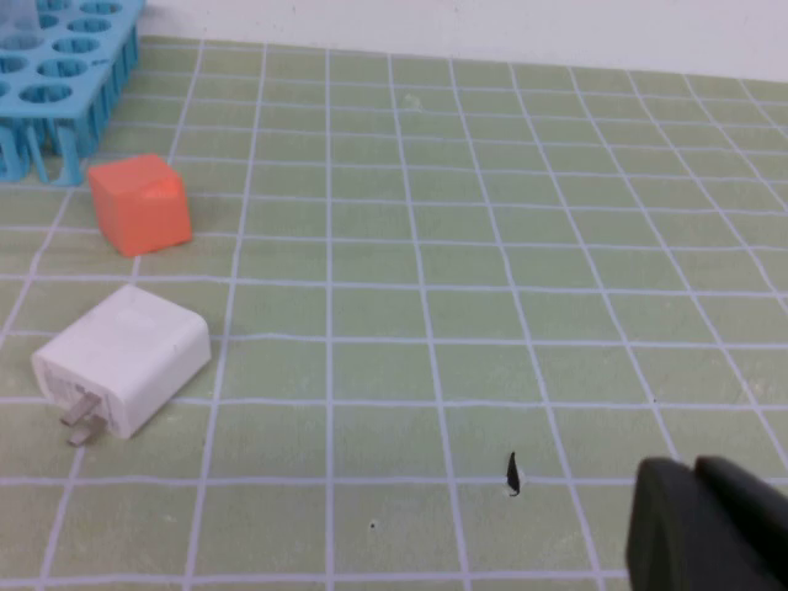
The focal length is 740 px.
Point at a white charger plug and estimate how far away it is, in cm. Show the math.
Location: (121, 360)
Opposite edges: (63, 409), (191, 312)
Size in pixels = √((191 - 63)² + (409 - 312)²) = 161 px
Physical size ≈ 6.4 cm
Distance = focal length × physical size / size in pixels = 740 × 6.4 / 161 = 29.4 cm
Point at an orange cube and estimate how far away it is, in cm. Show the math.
Location: (142, 203)
Opposite edges: (131, 158), (151, 251)
Size in pixels = √((151 - 131)² + (251 - 158)²) = 95 px
Physical size ≈ 4.9 cm
Distance = focal length × physical size / size in pixels = 740 × 4.9 / 95 = 38.2 cm
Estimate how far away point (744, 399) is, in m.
0.35
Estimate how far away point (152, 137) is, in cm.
47.8
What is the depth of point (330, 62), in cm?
58.3
